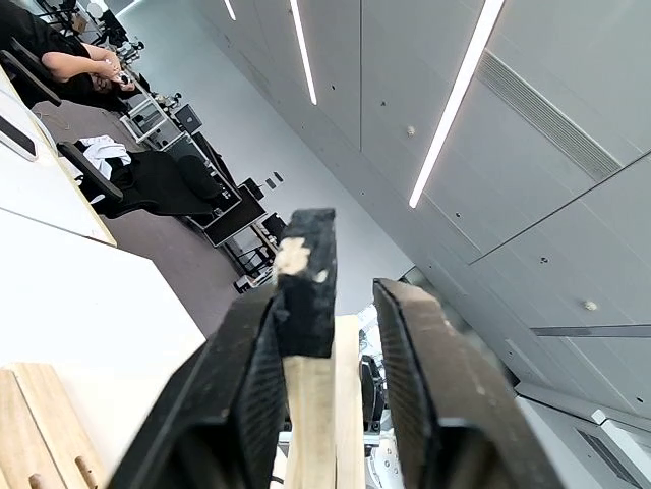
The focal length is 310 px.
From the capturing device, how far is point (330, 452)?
97mm

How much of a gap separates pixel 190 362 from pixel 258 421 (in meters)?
0.019

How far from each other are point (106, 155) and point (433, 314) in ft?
5.638

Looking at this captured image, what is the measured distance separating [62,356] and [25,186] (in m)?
0.324

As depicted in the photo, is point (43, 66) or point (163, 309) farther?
point (43, 66)

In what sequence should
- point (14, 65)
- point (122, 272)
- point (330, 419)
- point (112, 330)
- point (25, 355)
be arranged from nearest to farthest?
1. point (330, 419)
2. point (25, 355)
3. point (112, 330)
4. point (122, 272)
5. point (14, 65)

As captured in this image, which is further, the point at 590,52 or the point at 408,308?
the point at 590,52

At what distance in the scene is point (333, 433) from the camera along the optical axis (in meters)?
0.096

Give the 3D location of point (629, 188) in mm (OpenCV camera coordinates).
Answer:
(1788, -469, 1844)

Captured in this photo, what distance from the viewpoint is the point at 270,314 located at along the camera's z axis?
76 mm

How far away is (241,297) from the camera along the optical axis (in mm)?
82

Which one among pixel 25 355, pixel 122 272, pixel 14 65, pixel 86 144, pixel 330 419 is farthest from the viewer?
pixel 86 144

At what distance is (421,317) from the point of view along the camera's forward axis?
0.232ft

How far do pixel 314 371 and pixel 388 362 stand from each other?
2.0 centimetres

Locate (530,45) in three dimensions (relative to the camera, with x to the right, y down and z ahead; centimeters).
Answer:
(113.4, -126.7, 175.9)

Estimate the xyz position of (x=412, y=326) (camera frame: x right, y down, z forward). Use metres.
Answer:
(0.018, 0.013, 0.067)

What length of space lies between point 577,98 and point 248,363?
7.862 ft

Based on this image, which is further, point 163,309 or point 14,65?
point 14,65

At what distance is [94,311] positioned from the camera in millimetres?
408

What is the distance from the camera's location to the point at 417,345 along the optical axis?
6.2cm

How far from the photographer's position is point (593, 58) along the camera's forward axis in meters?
1.557

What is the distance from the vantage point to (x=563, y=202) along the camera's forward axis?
2.278m

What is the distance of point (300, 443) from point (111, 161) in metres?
1.711
